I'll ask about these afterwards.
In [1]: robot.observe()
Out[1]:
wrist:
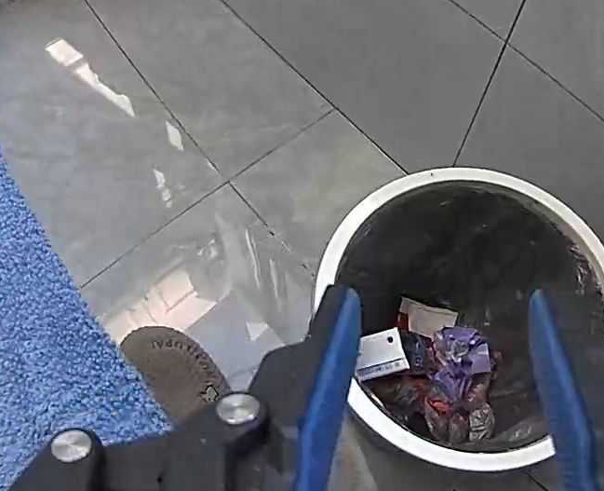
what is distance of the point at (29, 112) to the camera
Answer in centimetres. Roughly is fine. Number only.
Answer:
82
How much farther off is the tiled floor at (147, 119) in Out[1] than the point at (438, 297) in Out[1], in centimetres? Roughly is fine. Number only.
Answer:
20
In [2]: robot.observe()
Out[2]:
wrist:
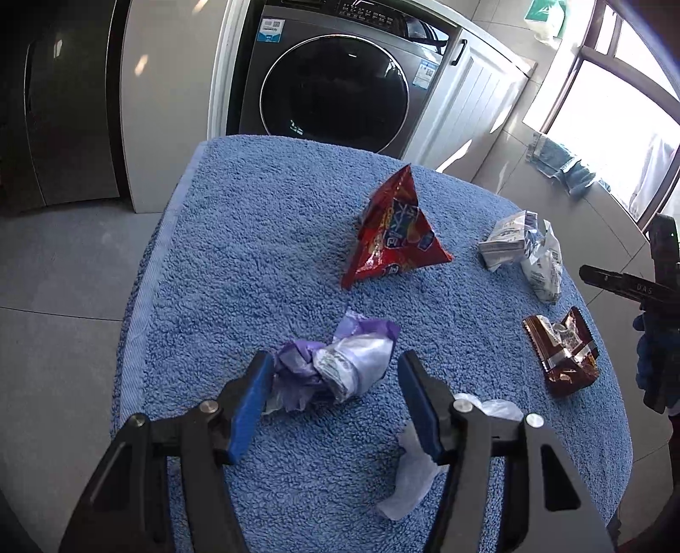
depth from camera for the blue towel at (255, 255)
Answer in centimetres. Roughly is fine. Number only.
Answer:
17
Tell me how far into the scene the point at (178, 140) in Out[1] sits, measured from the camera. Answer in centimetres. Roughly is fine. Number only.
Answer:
80
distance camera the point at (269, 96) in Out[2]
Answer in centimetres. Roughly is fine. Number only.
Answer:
62
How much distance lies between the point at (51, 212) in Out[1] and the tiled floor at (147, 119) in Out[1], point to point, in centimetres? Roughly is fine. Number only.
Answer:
20
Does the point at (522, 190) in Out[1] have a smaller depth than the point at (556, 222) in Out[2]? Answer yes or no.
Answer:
Yes.
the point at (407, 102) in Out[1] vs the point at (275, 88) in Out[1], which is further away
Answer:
point at (275, 88) in Out[1]
